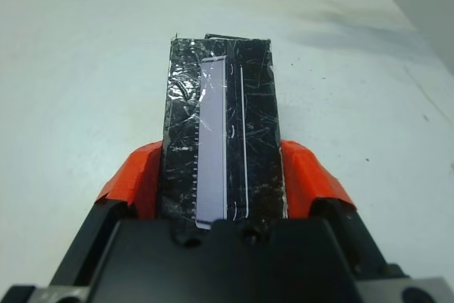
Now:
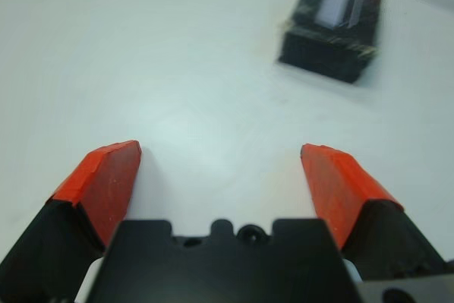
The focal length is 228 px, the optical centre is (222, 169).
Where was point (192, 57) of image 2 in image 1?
[83, 159]
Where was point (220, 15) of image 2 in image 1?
[111, 97]
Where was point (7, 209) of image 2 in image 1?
out of view
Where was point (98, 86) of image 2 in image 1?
out of view
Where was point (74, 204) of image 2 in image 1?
on the gripper
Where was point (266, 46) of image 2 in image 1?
hidden
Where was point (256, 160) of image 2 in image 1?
hidden
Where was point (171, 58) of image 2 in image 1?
[57, 166]
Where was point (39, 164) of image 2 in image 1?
out of view
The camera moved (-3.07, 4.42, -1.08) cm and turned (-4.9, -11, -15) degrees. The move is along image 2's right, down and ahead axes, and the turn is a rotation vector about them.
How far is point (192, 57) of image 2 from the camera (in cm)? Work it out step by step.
Match in image 1: (83, 159)
Lens distortion: small
With the camera's turn undone = (83, 159) rotated by (4.9, 11, 15) degrees = (145, 114)
Parallax in y = 114 - 57 = 57 px
Pixels from centre = 114 - 169 = -55 px
Depth = (focal length * move down - pixels from centre * move ahead) / parallax = (228 * 4.42 - (-55) * (-1.08)) / 57 = (1007.76 - 59.4) / 57 = 948.36 / 57 = 16.6 cm
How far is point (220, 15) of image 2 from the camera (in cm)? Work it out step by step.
Match in image 1: (111, 97)
Lens distortion: small
With the camera's turn undone = (111, 97) rotated by (4.9, 11, 15) degrees = (181, 60)
Parallax in y = 60 - 15 = 45 px
Pixels from centre = 60 - 169 = -109 px
Depth = (focal length * move down - pixels from centre * move ahead) / parallax = (228 * 4.42 - (-109) * (-1.08)) / 45 = (1007.76 - 117.72) / 45 = 890.04 / 45 = 19.8 cm
